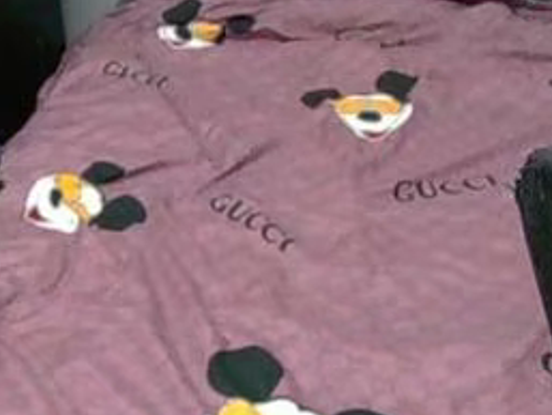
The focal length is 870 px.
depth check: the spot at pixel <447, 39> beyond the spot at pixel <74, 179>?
Yes.
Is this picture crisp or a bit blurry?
A bit blurry.
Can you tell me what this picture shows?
It shows a wrinkled mauve cloth, like a blanket, printed with black-eared cartoon faces and the word GUCCI, with dark shapes at the edges.
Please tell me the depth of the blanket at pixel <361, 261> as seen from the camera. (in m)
0.720
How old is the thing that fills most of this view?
Can't tell from the photo.
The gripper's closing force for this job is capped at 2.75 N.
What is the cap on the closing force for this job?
The closing force is capped at 2.75 N.
